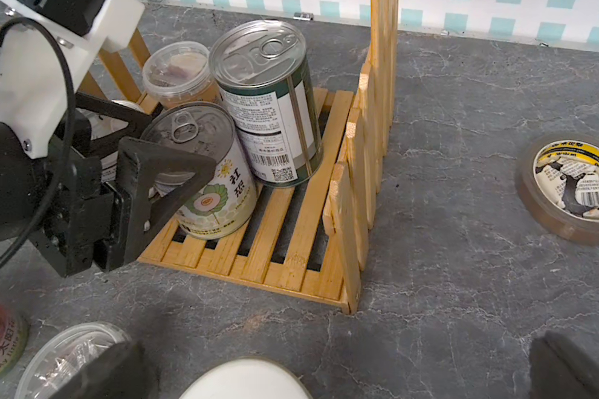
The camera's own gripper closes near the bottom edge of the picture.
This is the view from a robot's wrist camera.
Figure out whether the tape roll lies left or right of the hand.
right
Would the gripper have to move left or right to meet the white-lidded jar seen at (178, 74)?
left
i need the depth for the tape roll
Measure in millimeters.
384
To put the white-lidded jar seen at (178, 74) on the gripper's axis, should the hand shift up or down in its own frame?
down
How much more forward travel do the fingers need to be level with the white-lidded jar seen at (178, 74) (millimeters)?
321
